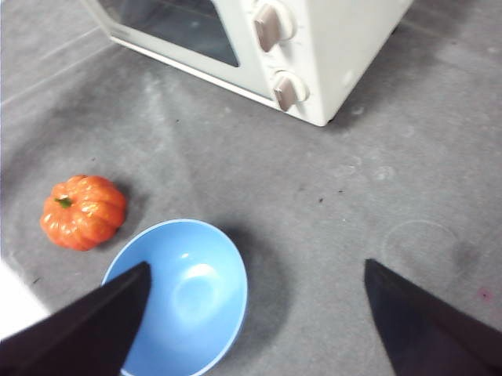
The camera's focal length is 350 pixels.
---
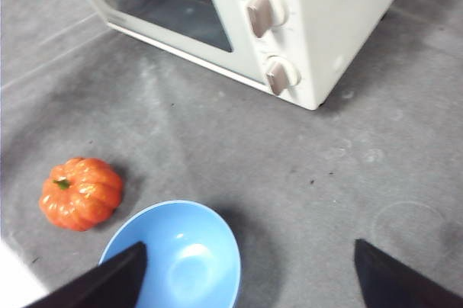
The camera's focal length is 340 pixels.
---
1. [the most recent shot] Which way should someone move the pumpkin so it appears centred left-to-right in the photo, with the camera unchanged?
Right
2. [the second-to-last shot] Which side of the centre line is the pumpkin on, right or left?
Left
